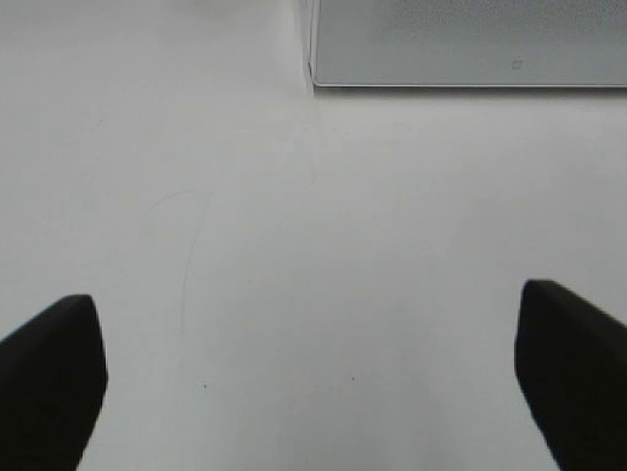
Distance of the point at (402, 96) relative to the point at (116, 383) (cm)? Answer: approx. 33.7 cm
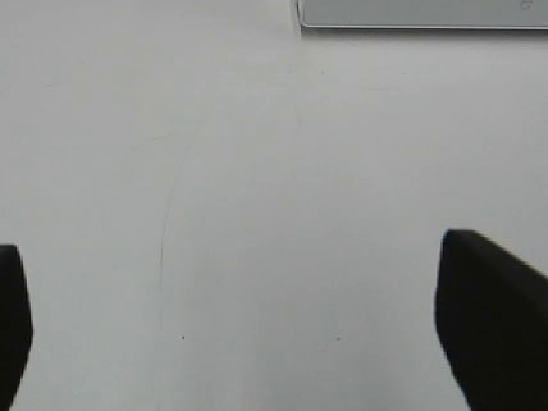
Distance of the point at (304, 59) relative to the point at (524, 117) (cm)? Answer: approx. 17.1 cm
